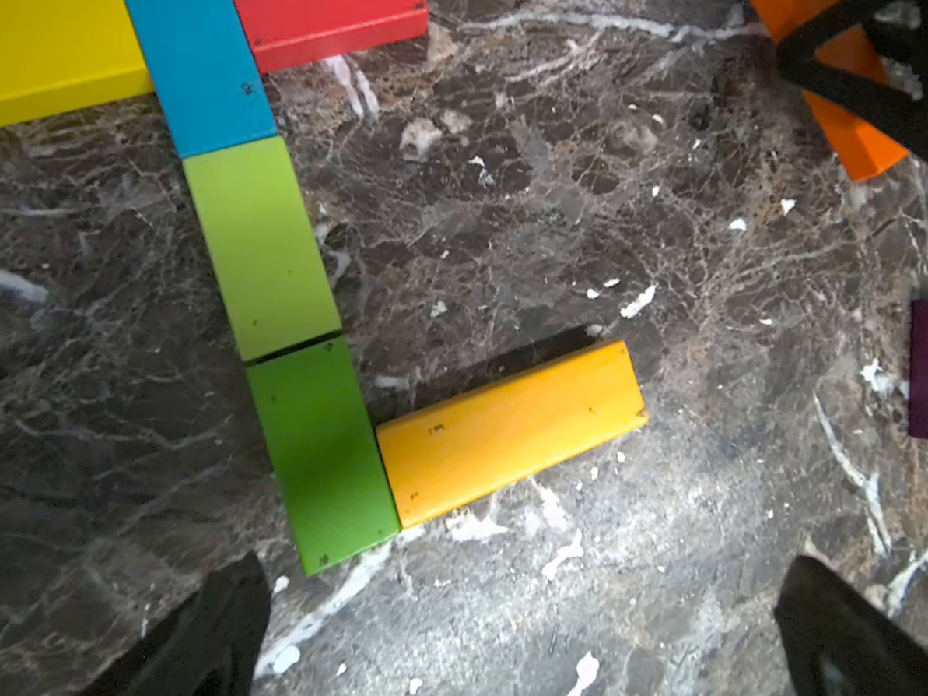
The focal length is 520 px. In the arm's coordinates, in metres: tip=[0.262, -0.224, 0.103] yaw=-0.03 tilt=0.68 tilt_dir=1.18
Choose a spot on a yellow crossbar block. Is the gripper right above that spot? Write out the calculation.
Yellow crossbar block: at (476, 442)
Going straight down, the gripper lands at: (448, 494)
Offset right in the picture ~ 0.009 m
Offset up in the picture ~ 0.015 m
Picture right, in the arm's axes = (cos(yaw), sin(yaw)) = (cos(-0.03), sin(-0.03)) = (1.000, -0.030)
Picture up, in the arm's axes = (-sin(yaw), cos(yaw)) = (0.030, 1.000)
Move = offset right * picture right + offset up * picture up = 0.009 * (1.000, -0.030) + 0.015 * (0.030, 1.000) = (0.009, 0.015) m
Goal = tip + move = (0.262, -0.224) + (0.009, 0.015) = (0.271, -0.209) m
Length of the move = sqrt(0.009**2 + 0.015**2) = 0.017 m
Lined up (within 0.02 m)? 0.017 < 0.02, so yes
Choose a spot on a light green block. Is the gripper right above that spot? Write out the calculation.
Light green block: at (243, 183)
Going straight down, the gripper lands at: (448, 494)
Offset right in the picture ~ -0.065 m
Offset up in the picture ~ 0.089 m
Picture right, in the arm's axes = (cos(yaw), sin(yaw)) = (cos(-0.03), sin(-0.03)) = (1.000, -0.030)
Picture up, in the arm's axes = (-sin(yaw), cos(yaw)) = (0.030, 1.000)
Move = offset right * picture right + offset up * picture up = -0.065 * (1.000, -0.030) + 0.089 * (0.030, 1.000) = (-0.062, 0.091) m
Goal = tip + move = (0.262, -0.224) + (-0.062, 0.091) = (0.200, -0.133) m
Length of the move = sqrt((-0.062)**2 + 0.091**2) = 0.110 m
Lined up (within 0.02 m)? 0.110 >= 0.02, so no
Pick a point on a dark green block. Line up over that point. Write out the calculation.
Dark green block: at (305, 387)
Going straight down, the gripper lands at: (448, 494)
Offset right in the picture ~ -0.044 m
Offset up in the picture ~ 0.032 m
Picture right, in the arm's axes = (cos(yaw), sin(yaw)) = (cos(-0.03), sin(-0.03)) = (1.000, -0.030)
Picture up, in the arm's axes = (-sin(yaw), cos(yaw)) = (0.030, 1.000)
Move = offset right * picture right + offset up * picture up = -0.044 * (1.000, -0.030) + 0.032 * (0.030, 1.000) = (-0.043, 0.033) m
Goal = tip + move = (0.262, -0.224) + (-0.043, 0.033) = (0.219, -0.191) m
Length of the move = sqrt((-0.043)**2 + 0.033**2) = 0.054 m
Lined up already (within 0.02 m)? 0.054 >= 0.02, so no
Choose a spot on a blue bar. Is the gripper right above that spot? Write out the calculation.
Blue bar: at (196, 50)
Going straight down, the gripper lands at: (448, 494)
Offset right in the picture ~ -0.080 m
Offset up in the picture ~ 0.127 m
Picture right, in the arm's axes = (cos(yaw), sin(yaw)) = (cos(-0.03), sin(-0.03)) = (1.000, -0.030)
Picture up, in the arm's axes = (-sin(yaw), cos(yaw)) = (0.030, 1.000)
Move = offset right * picture right + offset up * picture up = -0.080 * (1.000, -0.030) + 0.127 * (0.030, 1.000) = (-0.076, 0.129) m
Goal = tip + move = (0.262, -0.224) + (-0.076, 0.129) = (0.186, -0.095) m
Length of the move = sqrt((-0.076)**2 + 0.129**2) = 0.150 m
Lined up (within 0.02 m)? 0.150 >= 0.02, so no
